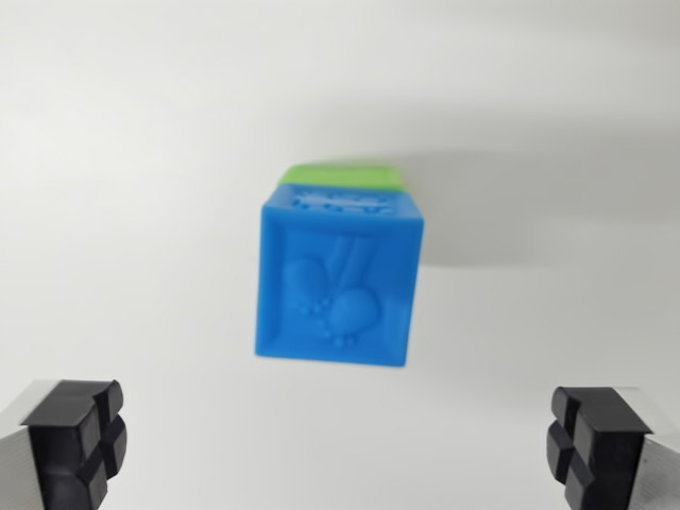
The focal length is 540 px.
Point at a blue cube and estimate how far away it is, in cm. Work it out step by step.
Position in the image: (341, 247)
Endpoints: (261, 268), (415, 280)
Apparent span = √((415 - 261)² + (280 - 268)²) = 154 px
True span ≈ 5.2 cm
Depth = focal length × true span / apparent span = 540 × 5.2 / 154 = 18.2 cm
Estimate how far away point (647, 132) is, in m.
0.26
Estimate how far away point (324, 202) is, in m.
0.20
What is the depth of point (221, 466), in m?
0.32
